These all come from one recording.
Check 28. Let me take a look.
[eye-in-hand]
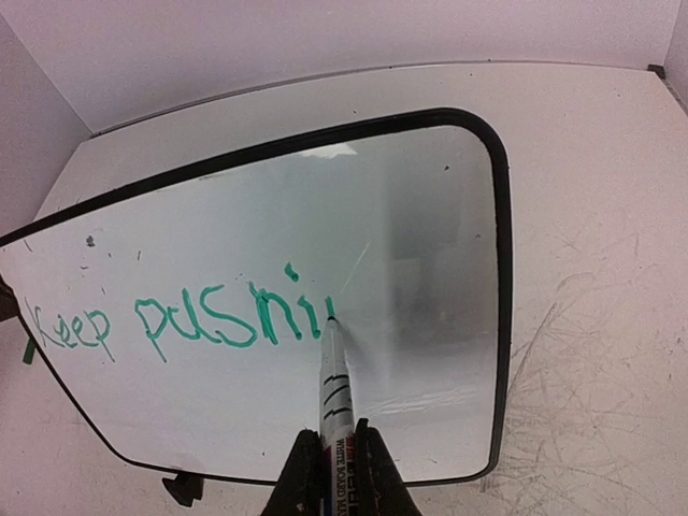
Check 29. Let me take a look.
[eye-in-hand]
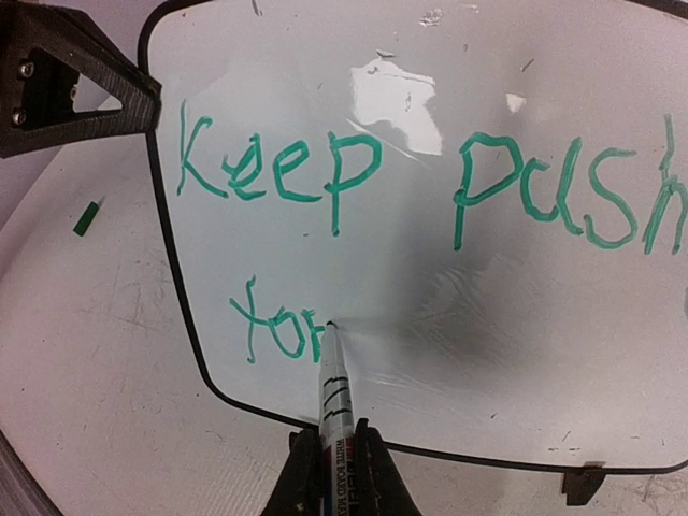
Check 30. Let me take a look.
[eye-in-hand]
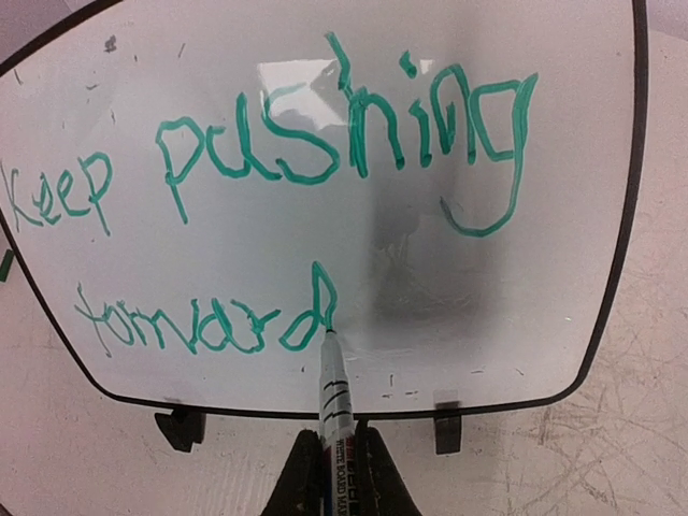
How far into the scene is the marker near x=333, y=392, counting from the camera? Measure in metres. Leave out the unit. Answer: 0.11
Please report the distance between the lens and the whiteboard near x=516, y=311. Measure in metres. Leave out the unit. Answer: 0.14
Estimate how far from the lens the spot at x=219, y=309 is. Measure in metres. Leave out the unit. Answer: 0.15
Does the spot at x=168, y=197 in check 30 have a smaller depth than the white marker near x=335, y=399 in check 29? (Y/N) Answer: N.
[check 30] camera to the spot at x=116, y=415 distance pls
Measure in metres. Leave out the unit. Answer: 0.23
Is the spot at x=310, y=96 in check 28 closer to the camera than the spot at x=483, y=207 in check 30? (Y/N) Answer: N.
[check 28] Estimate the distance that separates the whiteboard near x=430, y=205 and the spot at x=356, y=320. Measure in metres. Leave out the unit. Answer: 0.06
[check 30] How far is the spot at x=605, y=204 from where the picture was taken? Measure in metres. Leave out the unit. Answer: 0.11
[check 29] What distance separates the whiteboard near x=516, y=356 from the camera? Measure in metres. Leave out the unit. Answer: 0.13
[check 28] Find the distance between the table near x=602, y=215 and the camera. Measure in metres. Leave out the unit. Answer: 0.28
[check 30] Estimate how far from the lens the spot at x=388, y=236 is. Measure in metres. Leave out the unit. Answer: 0.13
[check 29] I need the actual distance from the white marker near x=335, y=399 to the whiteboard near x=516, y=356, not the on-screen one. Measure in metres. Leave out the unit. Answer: 0.07
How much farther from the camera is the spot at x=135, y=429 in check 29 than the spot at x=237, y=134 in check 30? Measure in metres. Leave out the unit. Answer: 0.11
